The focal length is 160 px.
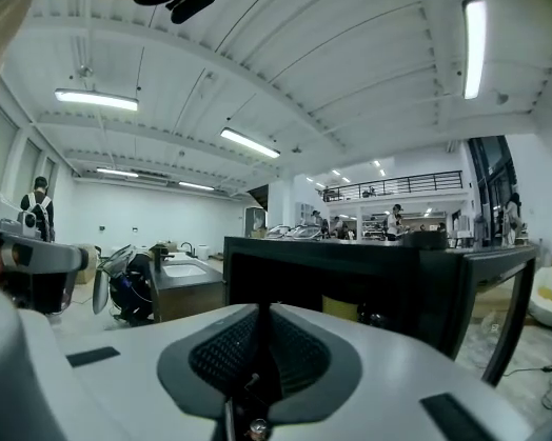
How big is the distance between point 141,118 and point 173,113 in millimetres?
645

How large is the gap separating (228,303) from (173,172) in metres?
4.99

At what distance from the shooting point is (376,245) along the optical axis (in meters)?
0.17

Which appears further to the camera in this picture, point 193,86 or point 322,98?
point 322,98

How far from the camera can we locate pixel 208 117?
2256 millimetres

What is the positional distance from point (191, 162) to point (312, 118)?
334.4cm

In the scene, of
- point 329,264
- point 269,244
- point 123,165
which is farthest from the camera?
point 123,165

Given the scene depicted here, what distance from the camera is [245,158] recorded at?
3.79m

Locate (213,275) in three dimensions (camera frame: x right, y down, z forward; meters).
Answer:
(-0.463, 0.408, 1.087)

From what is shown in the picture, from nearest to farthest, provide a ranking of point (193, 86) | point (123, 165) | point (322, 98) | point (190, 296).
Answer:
point (190, 296)
point (193, 86)
point (322, 98)
point (123, 165)

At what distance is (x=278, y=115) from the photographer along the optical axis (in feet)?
7.60

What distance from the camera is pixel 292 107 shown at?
1961 millimetres

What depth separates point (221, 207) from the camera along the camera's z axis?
5.65 meters

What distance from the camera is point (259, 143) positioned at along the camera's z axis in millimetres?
2651

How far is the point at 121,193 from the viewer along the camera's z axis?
3890 millimetres

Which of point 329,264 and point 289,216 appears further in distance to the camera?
point 289,216

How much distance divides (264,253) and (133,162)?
17.035 feet

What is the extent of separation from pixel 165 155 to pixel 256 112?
273.1cm

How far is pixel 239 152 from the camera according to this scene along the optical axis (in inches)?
138.99

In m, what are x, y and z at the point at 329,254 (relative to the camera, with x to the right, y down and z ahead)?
(0.071, 0.044, 0.203)

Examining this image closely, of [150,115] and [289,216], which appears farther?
[289,216]

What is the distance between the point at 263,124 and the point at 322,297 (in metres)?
2.90

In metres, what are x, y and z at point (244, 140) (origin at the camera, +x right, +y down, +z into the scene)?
(-0.507, -1.354, 2.492)
